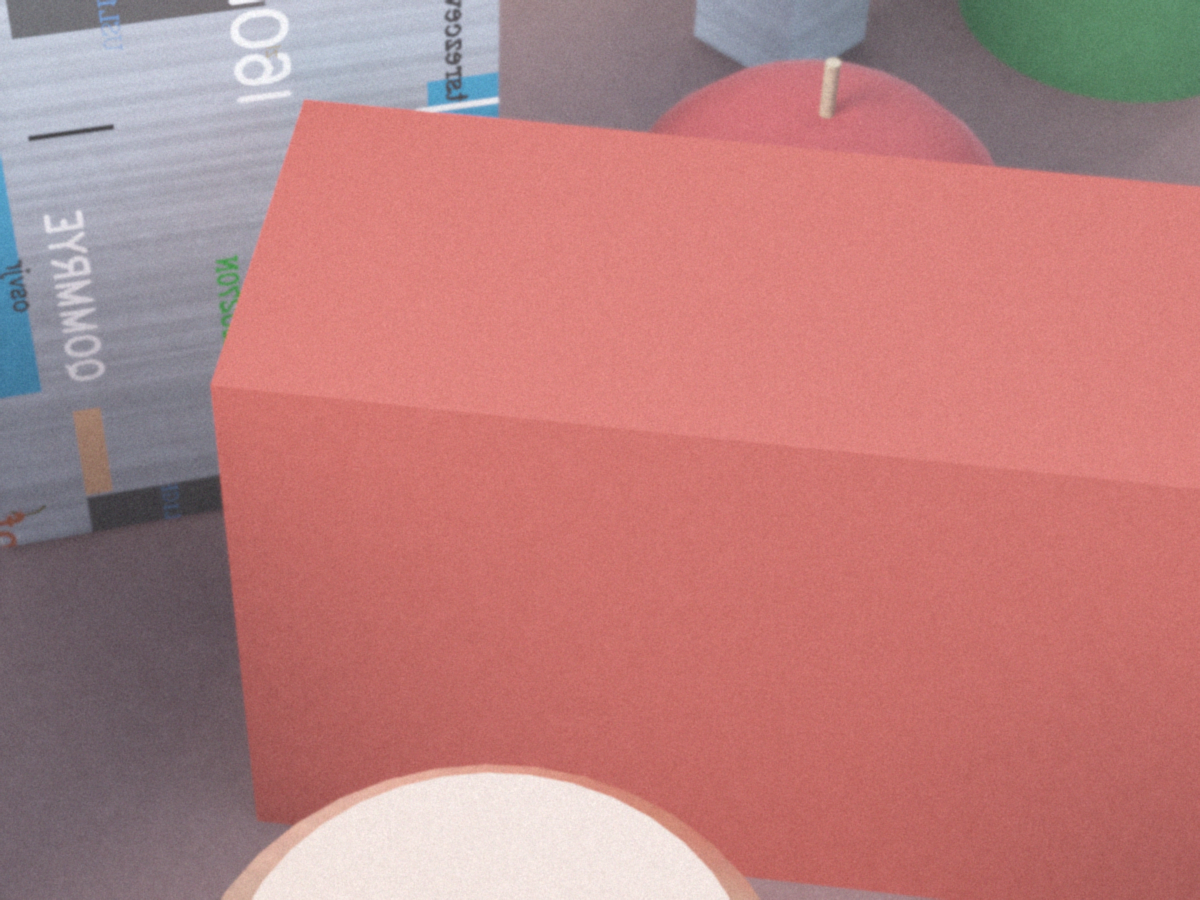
Point [484, 777] or point [947, 175], which one's closer?
Answer:
Point [484, 777].
Where along the depth axis is point [799, 893], counting from the camera? No need to be exact.
Answer:
38 cm.
How far is point [527, 189] from me, looking through this camera? No need to be exact.
Answer:
35 cm.
